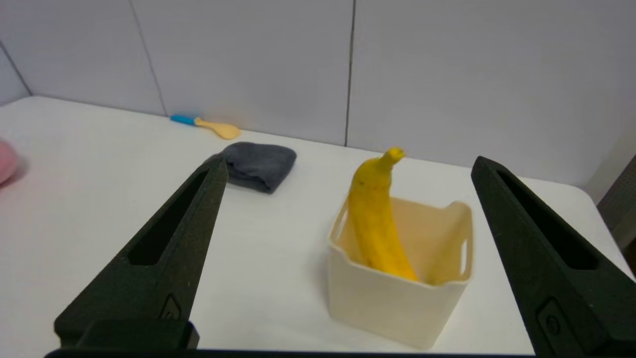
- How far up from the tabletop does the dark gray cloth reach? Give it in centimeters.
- Its top is 4.9 cm up.
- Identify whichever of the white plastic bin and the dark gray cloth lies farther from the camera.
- The dark gray cloth is more distant.
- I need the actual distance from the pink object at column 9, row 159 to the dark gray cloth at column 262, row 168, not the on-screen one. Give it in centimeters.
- I get 40.4 cm.
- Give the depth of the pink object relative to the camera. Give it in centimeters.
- About 50.8 cm from the camera.
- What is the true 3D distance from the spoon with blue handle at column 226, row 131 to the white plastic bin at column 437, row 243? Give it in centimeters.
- approx 48.3 cm
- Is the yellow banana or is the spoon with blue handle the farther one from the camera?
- The spoon with blue handle sits farther back.
